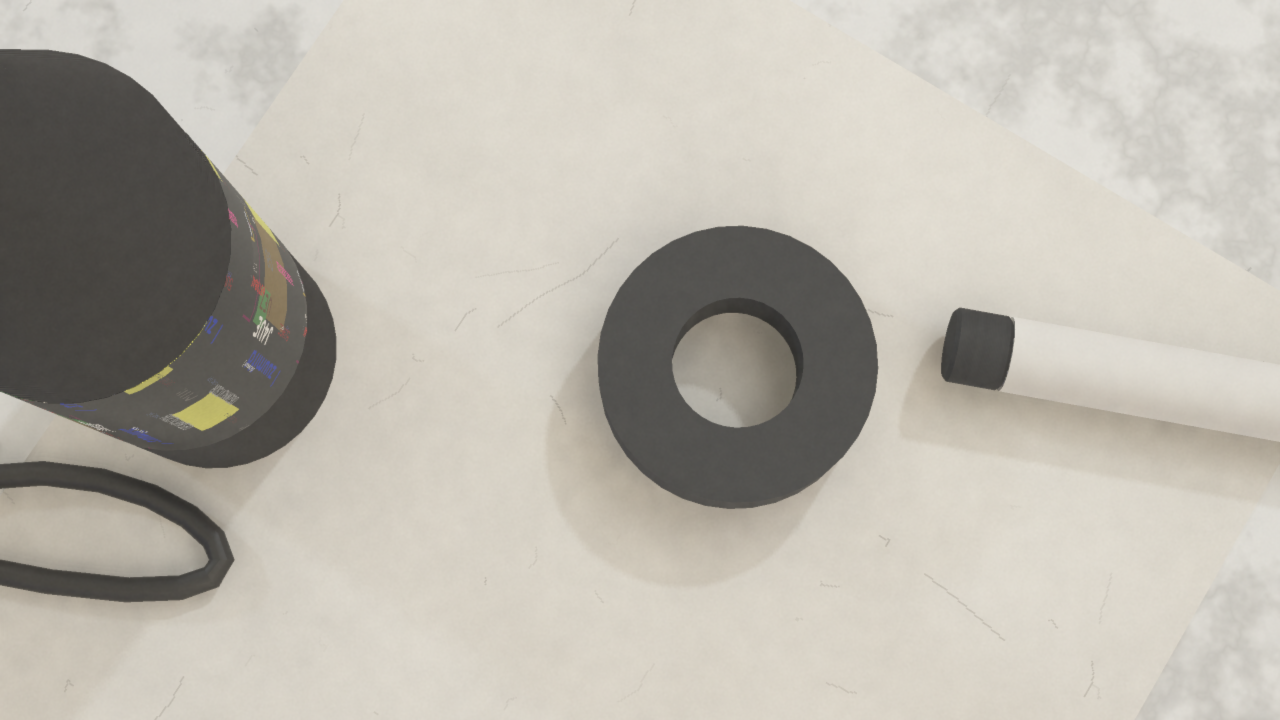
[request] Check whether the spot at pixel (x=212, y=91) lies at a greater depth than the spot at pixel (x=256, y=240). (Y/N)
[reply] Y
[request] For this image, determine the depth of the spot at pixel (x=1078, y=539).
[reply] The distance between the lens and the spot at pixel (x=1078, y=539) is 424 mm.
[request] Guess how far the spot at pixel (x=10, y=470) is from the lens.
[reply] The spot at pixel (x=10, y=470) has a depth from the camera of 420 mm.
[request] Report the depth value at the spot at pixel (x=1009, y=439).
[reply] The spot at pixel (x=1009, y=439) lies at roughly 428 mm from the camera.
